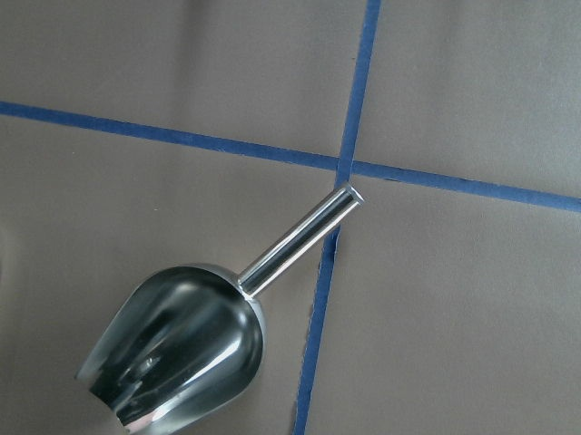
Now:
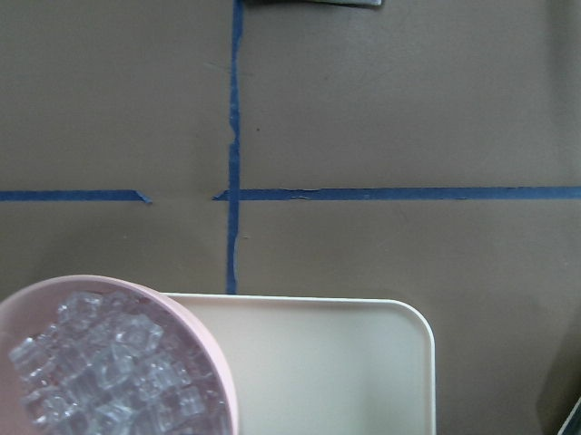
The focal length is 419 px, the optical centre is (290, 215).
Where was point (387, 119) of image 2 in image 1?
[11, 25]
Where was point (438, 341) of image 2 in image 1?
[13, 268]
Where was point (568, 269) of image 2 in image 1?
[156, 216]
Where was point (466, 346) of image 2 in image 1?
[39, 278]
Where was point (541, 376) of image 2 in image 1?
[106, 320]
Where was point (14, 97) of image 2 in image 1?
out of view
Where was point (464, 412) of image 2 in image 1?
[23, 345]
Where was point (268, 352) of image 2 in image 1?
out of view
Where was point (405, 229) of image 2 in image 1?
[4, 147]
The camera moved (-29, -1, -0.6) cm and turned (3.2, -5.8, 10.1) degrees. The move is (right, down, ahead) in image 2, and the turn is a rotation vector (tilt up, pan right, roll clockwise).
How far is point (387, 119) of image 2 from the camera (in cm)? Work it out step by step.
Match in image 1: (11, 25)
Lens distortion: small
With the camera's turn undone = (11, 25) rotated by (-3.2, 5.8, -10.1) degrees = (49, 107)
Shift in x = 49 − 387 = -338 px
Pixels from centre = 49 − 290 = -241 px
Depth = (focal length × move right − pixels from centre × move ahead) / shift = (419 × (-29) − (-241) × (-0.6)) / (-338) = (-12151 − 144.6) / (-338) = -12295.6 / (-338) = 36.4 cm
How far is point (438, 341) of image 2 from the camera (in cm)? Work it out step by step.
Match in image 1: (13, 268)
Lens distortion: small
With the camera's turn undone = (13, 268) rotated by (-3.2, 5.8, -10.1) degrees = (82, 330)
Shift in x = 82 − 438 = -356 px
Pixels from centre = 82 − 290 = -208 px
Depth = (focal length × move right − pixels from centre × move ahead) / shift = (419 × (-29) − (-208) × (-0.6)) / (-356) = (-12151 − 124.8) / (-356) = -12275.8 / (-356) = 34.5 cm
